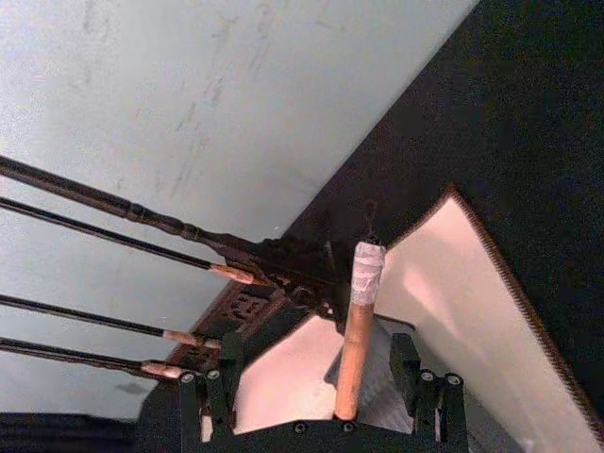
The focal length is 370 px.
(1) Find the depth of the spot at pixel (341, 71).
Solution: Around 14.6 inches
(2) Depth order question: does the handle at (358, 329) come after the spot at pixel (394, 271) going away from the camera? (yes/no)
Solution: No
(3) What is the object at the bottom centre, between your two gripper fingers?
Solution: a light brown stick with a whitish wrapped end
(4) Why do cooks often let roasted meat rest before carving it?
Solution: Resting helps the meat keep more of its juices when it is cut.
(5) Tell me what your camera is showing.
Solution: A light brown stick with a whitish wrapped end is between the gripper fingers, with a pale mat on a dark surface behind it and a dark carved rack with slender hanging sticks to the left.
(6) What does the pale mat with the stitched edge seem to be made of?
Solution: cloth or felt
